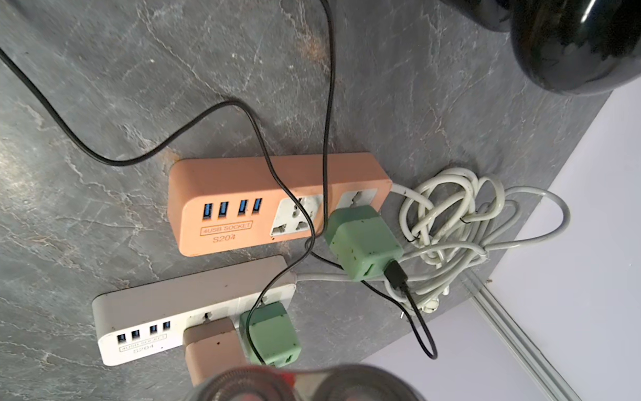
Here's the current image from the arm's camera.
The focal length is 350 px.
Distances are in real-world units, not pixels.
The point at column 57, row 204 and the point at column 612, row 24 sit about 257 millimetres from each other.
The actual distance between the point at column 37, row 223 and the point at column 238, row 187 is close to 113 millimetres.
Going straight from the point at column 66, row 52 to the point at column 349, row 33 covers 141 millimetres.
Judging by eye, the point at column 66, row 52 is 145 millimetres from the camera.
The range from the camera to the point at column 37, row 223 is 184 millimetres.
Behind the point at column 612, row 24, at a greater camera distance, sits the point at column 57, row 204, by 46 millimetres.
